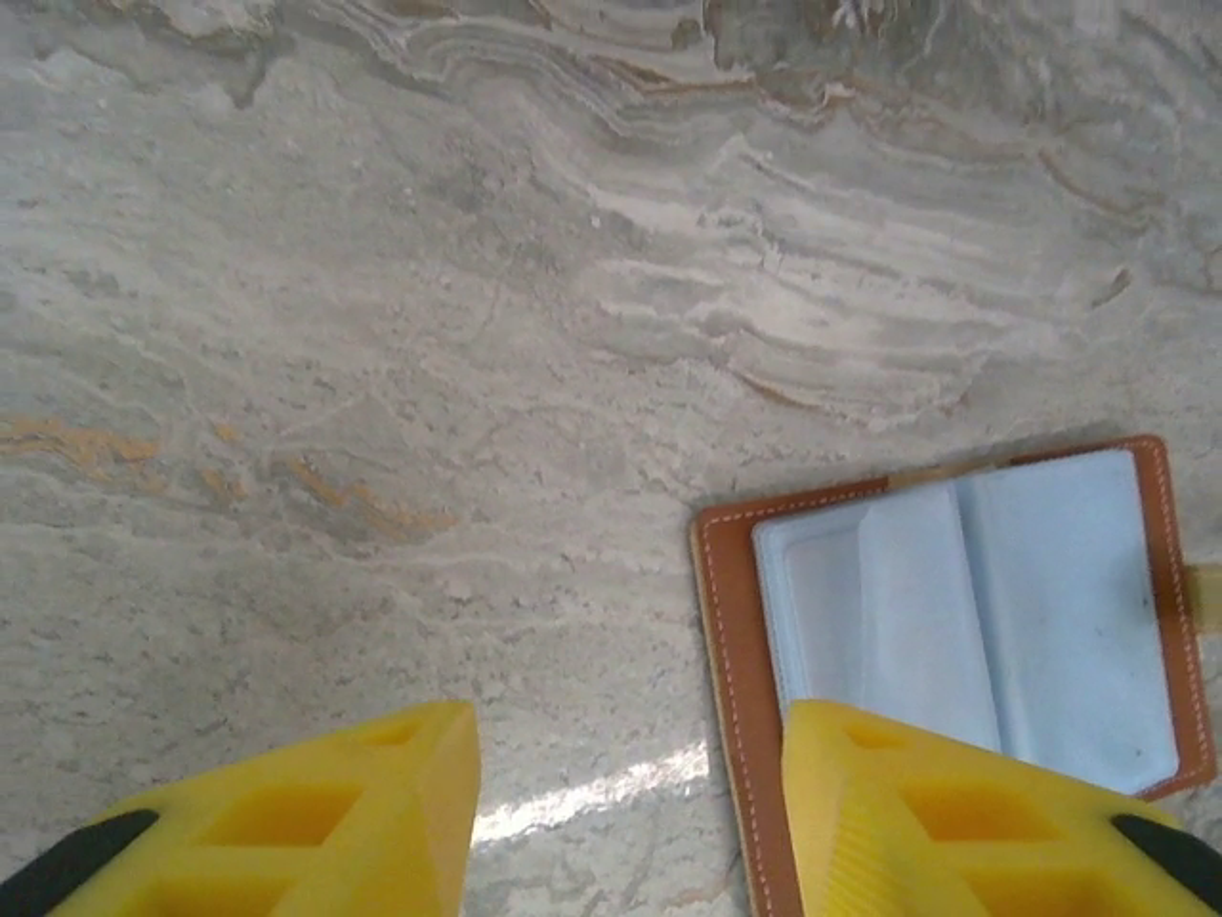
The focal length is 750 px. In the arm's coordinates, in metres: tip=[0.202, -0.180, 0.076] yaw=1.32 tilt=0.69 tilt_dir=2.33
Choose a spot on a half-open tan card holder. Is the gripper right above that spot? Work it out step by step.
Half-open tan card holder: pixel (736, 619)
Spot straight below the gripper: (500, 668)
Gap right in the image ~ 0.053 m
Gap up in the image ~ 0.008 m
Image right, in the arm's axes = (cos(yaw), sin(yaw)) = (cos(1.32), sin(1.32)) = (0.248, 0.969)
Image up, in the arm's axes = (-sin(yaw), cos(yaw)) = (-0.969, 0.248)
Move = gap right * image right + gap up * image up = 0.053 * (0.248, 0.969) + 0.008 * (-0.969, 0.248) = (0.005, 0.053) m
Target = tip + move = (0.202, -0.180) + (0.005, 0.053) = (0.207, -0.127) m
Distance to move = sqrt(0.005**2 + 0.053**2) = 0.053 m
Lined up (within 0.02 m)? 0.053 >= 0.02, so no
